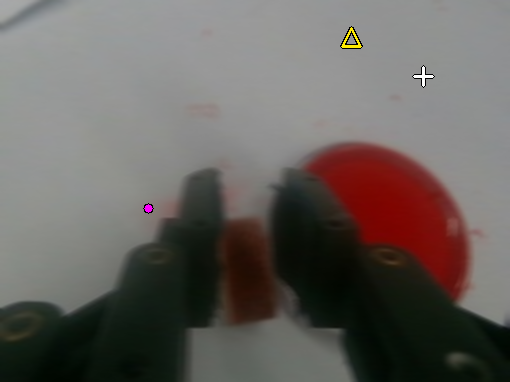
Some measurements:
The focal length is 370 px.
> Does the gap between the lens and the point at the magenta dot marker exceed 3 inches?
Yes
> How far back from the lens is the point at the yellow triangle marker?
It's 7.9 inches away.
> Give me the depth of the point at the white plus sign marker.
I'd say 8.0 inches.
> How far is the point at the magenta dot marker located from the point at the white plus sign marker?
I'd say 6.3 inches.
